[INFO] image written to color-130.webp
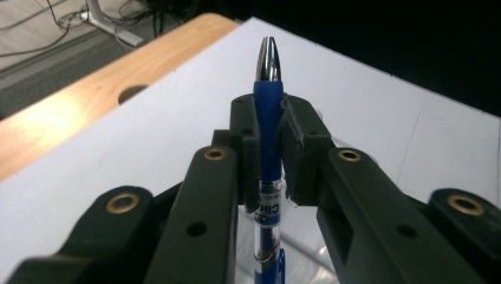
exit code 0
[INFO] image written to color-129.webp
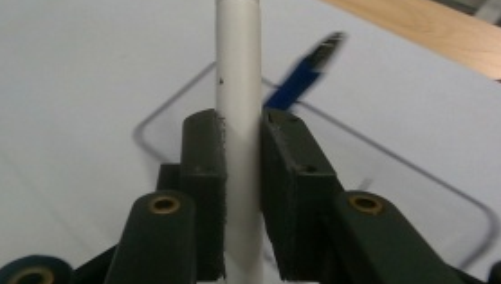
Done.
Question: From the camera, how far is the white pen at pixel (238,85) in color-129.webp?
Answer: 93 mm.

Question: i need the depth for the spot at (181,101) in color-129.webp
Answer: Approximately 301 mm.

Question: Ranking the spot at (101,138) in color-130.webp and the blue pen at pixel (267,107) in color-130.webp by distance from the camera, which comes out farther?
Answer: The spot at (101,138) in color-130.webp is further.

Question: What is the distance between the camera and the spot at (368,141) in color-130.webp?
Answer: Looks like 296 mm.

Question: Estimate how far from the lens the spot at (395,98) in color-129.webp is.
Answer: The spot at (395,98) in color-129.webp sits about 315 mm away.

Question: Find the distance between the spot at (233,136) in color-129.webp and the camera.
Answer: Roughly 92 mm from the viewpoint.

